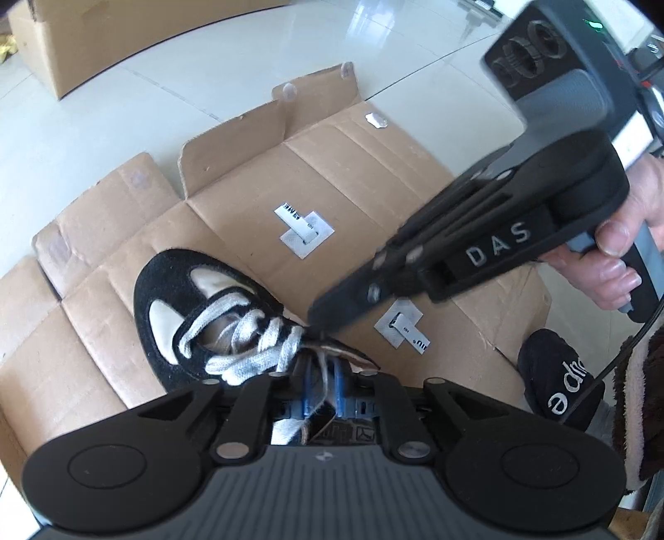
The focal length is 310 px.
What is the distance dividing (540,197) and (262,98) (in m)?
0.387

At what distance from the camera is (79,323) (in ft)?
0.659

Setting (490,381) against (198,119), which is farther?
(198,119)

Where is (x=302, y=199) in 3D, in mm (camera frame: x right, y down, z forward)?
(-21, -86, 298)

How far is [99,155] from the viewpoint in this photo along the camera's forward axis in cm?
26.3

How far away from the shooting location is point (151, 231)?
246 millimetres

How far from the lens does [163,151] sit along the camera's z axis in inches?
11.20

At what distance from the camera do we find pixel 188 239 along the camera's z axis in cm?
25.4

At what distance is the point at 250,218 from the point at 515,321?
319 mm

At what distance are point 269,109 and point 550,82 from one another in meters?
0.244

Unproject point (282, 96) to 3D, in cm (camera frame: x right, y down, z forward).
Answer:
(-4.5, -20.7, 29.0)

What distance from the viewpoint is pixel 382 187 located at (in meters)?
0.330

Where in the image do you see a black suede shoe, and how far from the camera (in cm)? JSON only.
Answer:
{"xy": [166, 283], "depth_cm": 19.0}

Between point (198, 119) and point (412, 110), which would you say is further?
point (412, 110)

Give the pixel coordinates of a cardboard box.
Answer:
(83,42)

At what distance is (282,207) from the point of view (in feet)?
0.948

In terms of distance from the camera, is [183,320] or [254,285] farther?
[254,285]

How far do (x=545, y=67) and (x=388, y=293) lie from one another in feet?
0.425

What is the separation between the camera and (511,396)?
27.9 centimetres
